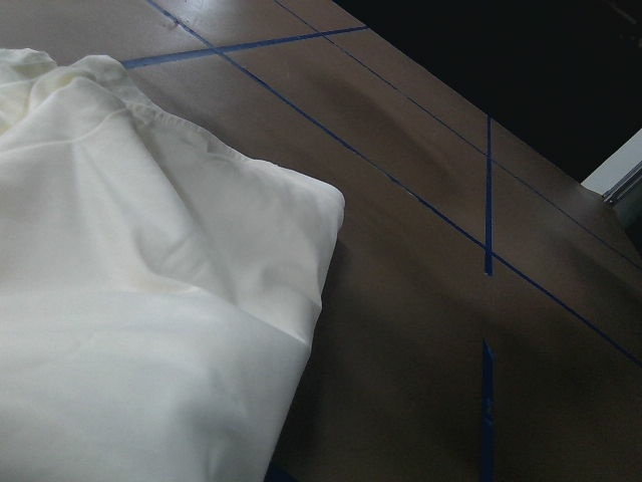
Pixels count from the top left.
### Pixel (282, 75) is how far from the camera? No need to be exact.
about 60 centimeters

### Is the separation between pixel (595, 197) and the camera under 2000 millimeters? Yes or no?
yes

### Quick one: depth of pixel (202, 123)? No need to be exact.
about 41 centimeters

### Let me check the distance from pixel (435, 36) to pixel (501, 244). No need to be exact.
about 82 centimeters

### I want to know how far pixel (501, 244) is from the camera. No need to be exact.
about 58 centimeters

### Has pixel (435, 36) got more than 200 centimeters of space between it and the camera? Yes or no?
no

